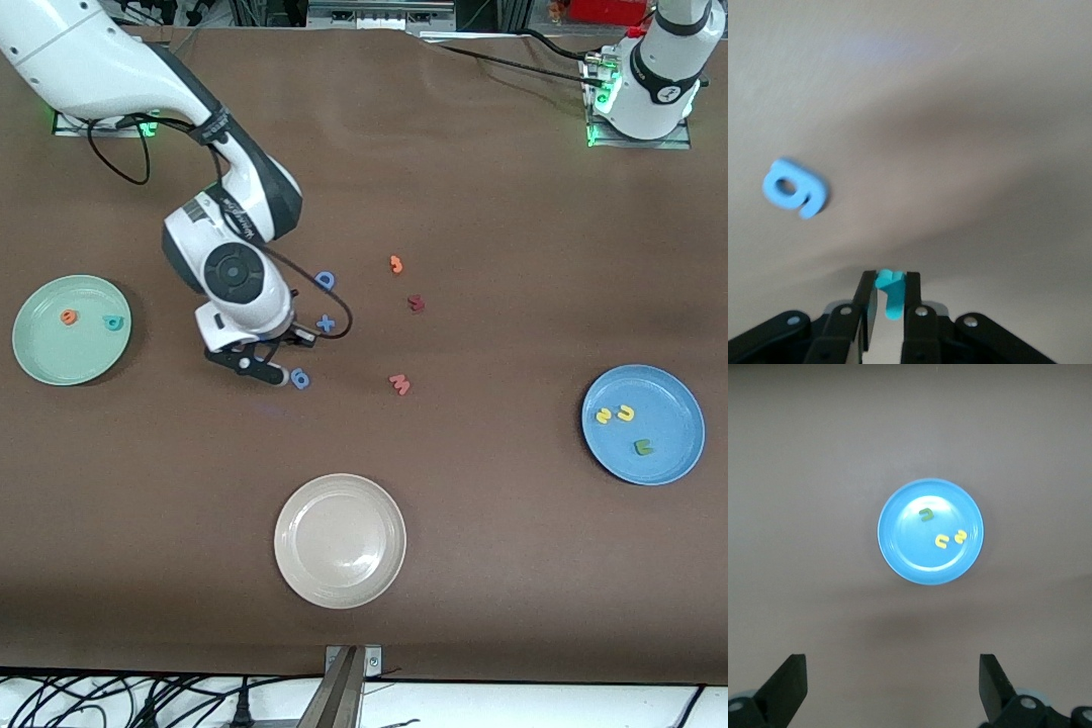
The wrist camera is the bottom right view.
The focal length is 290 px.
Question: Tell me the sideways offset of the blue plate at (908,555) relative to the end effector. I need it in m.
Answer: Right 0.003 metres

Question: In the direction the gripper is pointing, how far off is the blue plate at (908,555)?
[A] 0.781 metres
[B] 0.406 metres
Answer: B

